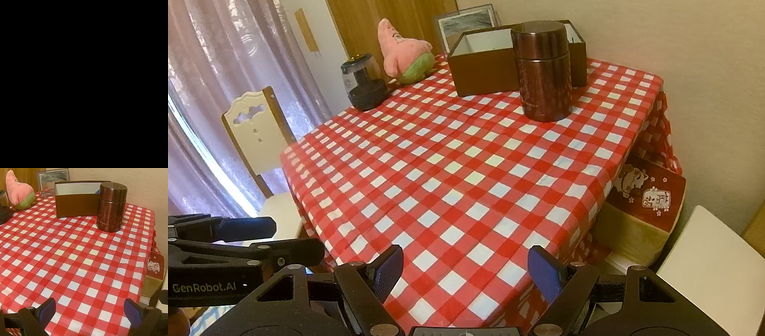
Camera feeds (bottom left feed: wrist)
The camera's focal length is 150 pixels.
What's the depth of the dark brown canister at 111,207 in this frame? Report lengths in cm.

56.0

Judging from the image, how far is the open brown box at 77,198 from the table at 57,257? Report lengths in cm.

31.2

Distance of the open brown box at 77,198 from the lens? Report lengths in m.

0.660

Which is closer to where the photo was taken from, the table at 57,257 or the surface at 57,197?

table at 57,257

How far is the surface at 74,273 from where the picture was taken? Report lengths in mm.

450

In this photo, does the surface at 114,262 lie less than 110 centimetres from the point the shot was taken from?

yes

